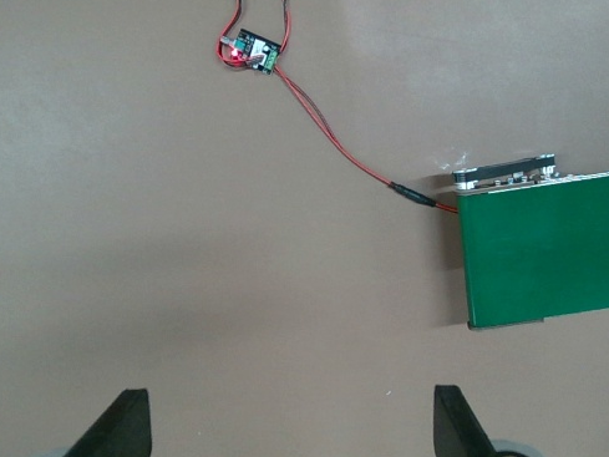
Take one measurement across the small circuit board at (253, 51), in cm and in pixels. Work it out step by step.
Physical size ≈ 5.0 cm
Endpoints: (234, 42), (275, 61)
Size in pixels = √((275 - 234)² + (61 - 42)²) = 45 px
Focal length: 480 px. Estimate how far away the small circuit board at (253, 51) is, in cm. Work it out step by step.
Depth = focal length × physical size / size in pixels = 480 × 5.0 / 45 = 53.3 cm
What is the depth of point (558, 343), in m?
0.61
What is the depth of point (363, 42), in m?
0.55
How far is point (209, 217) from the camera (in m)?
0.58
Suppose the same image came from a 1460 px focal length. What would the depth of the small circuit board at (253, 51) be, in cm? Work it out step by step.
Depth = focal length × physical size / size in pixels = 1460 × 5.0 / 45 = 162.2 cm
